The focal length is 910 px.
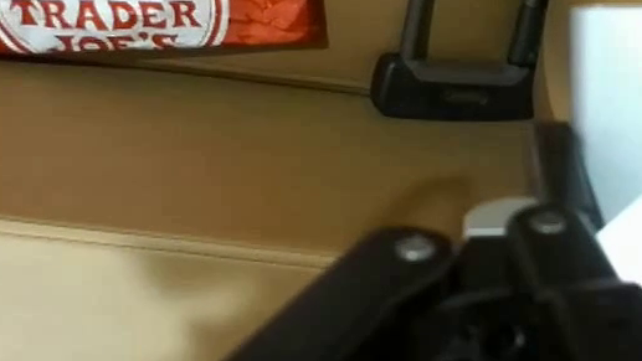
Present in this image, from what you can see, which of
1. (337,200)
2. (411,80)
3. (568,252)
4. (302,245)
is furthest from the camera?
(411,80)

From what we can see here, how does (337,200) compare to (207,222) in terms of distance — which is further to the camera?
(337,200)

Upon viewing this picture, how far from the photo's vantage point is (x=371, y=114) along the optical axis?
705 millimetres

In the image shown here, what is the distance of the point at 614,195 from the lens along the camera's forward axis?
0.508 feet

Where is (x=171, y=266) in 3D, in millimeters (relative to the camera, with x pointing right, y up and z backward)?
(-74, -43, -502)

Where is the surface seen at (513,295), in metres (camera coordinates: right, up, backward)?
(0.025, -0.015, -0.119)

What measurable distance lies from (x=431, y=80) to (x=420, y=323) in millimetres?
590

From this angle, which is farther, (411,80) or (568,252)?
(411,80)

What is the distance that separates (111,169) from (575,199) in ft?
1.512

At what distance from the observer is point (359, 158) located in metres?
0.623

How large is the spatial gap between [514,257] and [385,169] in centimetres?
49.1

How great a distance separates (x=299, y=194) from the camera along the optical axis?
0.560 meters

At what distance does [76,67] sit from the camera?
0.730 m

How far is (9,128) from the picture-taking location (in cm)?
60.9

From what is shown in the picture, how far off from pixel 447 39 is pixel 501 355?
59.7 cm

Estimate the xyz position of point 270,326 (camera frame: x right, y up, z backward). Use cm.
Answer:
(-0.5, -1.7, -10.9)

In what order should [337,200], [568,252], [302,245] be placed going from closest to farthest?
[568,252], [302,245], [337,200]

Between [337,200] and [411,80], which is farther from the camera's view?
[411,80]

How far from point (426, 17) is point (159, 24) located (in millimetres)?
191

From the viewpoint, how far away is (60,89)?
684 millimetres

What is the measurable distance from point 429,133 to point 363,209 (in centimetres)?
15.0

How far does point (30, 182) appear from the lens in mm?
541

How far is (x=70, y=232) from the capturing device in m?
0.501
